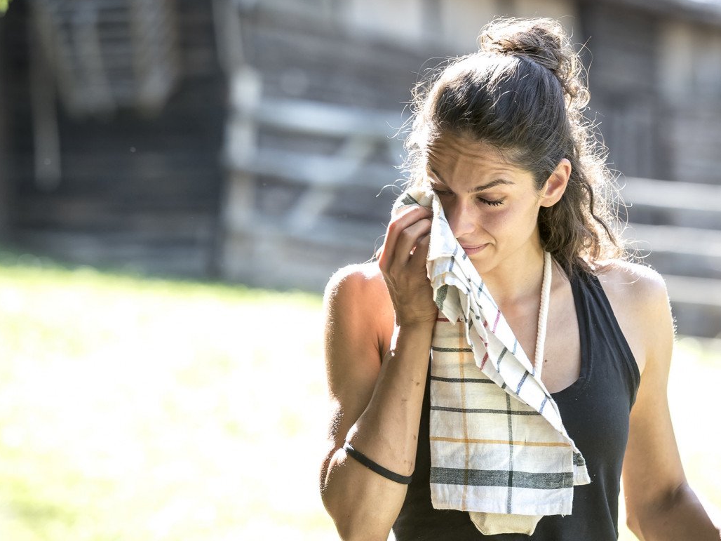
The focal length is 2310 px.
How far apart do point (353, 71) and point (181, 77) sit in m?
2.25

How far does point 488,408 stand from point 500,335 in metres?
0.15

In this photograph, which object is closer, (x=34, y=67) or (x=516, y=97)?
(x=516, y=97)

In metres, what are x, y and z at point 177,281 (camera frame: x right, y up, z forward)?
(-1.49, -0.09, 18.82)

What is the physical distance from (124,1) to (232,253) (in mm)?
2744

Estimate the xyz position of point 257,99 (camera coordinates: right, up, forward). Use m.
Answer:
(-1.00, 1.66, 22.63)

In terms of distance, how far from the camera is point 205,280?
65.9 ft

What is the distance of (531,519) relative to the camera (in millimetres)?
4329

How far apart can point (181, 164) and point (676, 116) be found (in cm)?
1264

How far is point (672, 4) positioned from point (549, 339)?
84.7 ft

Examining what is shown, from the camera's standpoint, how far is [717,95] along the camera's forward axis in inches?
1406

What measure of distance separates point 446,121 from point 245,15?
1785 centimetres

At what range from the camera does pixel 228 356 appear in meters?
14.4

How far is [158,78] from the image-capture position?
22273mm

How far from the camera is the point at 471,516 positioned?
432 centimetres

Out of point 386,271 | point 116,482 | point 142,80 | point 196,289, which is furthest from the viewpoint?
point 142,80

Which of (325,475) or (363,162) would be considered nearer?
(325,475)

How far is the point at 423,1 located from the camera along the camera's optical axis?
26121 mm

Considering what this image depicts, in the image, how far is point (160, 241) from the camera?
23288mm

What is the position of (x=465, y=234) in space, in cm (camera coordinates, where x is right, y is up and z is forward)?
(20, 7, 451)

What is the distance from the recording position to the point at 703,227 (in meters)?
32.5

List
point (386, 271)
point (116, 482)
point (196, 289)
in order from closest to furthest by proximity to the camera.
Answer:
point (386, 271) → point (116, 482) → point (196, 289)

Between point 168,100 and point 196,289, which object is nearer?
point 196,289
